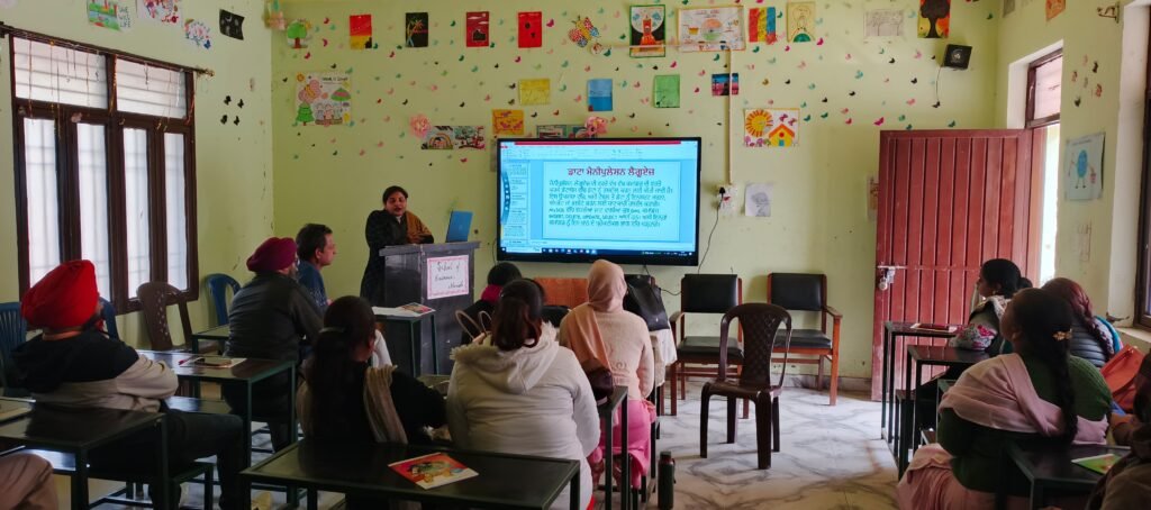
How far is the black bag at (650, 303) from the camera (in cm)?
466.2
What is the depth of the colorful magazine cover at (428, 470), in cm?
204.9
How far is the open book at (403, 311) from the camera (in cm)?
439.1
